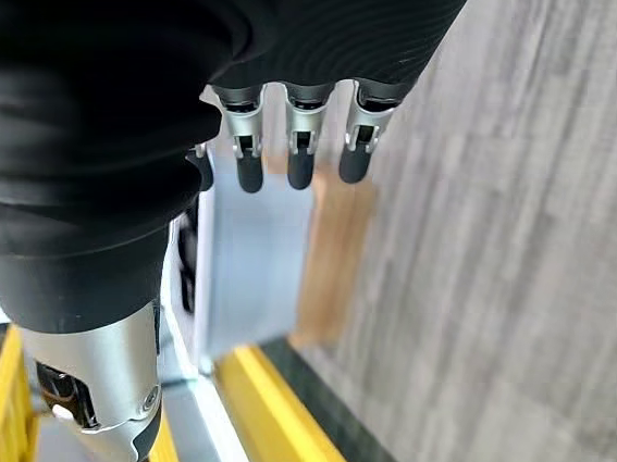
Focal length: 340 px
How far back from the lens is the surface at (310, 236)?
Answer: Around 71.3 centimeters.
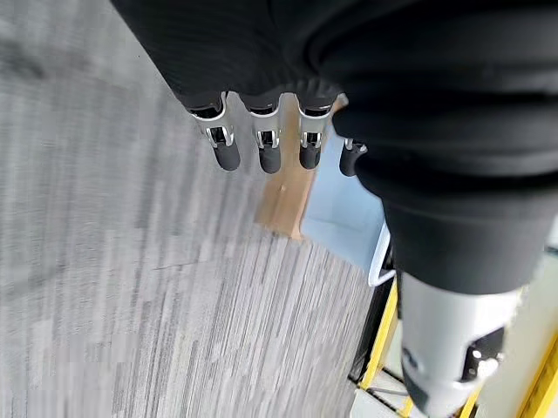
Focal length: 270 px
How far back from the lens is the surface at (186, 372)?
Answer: Around 69.6 centimeters.
